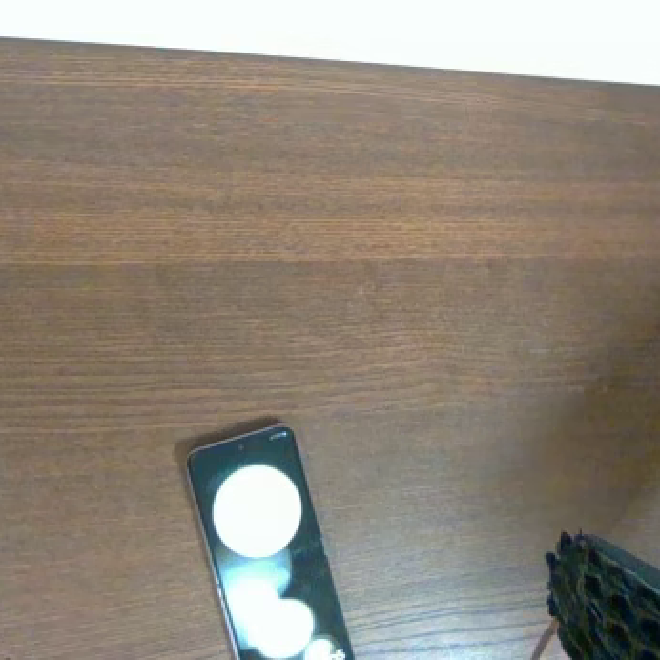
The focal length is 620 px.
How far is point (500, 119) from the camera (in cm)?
47.6
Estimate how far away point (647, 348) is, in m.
0.484
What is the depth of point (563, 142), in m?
0.488
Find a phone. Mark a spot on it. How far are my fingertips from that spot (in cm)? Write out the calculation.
Where the fingertips would meet: pixel (273, 563), depth: about 9.5 cm
Phone: pixel (247, 470), depth: about 39.1 cm
Ahead = object depth - fingertip depth = 39.1 - 9.5 = 29.6 cm
Right of the fingertips: about -2.0 cm
Down from the fingertips: about 4.5 cm
Straight-line distance = sqrt(ahead^2 + right^2 + down^2) = sqrt(29.6^2 + (-2.0)^2 + 4.5^2) = 30.0 cm
